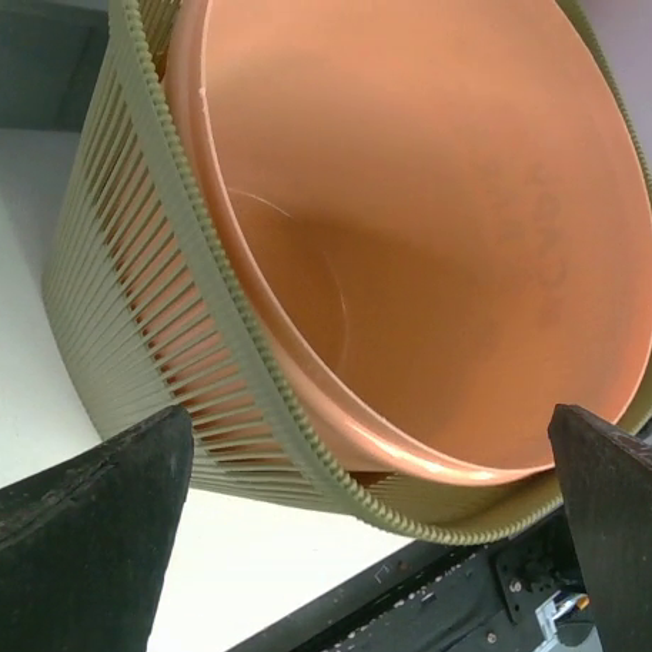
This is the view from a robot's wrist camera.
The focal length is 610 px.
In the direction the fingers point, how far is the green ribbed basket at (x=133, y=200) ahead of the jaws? about 9.2 cm
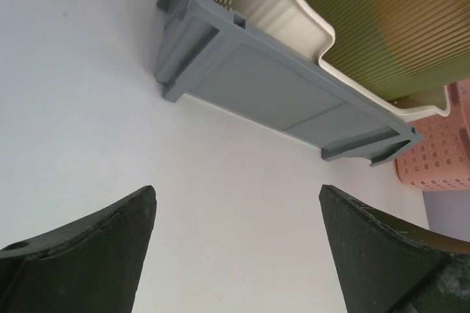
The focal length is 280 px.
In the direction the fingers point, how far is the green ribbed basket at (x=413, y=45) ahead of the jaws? about 21.0 cm
